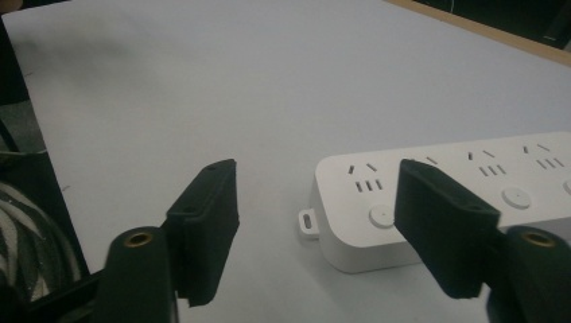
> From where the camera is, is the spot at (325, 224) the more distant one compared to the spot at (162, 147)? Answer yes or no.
No
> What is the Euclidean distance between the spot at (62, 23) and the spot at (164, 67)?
0.209 m
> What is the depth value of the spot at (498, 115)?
0.278 m
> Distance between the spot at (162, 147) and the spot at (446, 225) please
0.219 m
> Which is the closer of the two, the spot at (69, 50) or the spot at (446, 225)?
The spot at (446, 225)
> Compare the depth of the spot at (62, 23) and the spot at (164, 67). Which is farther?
The spot at (62, 23)
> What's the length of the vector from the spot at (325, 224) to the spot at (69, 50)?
0.381 m
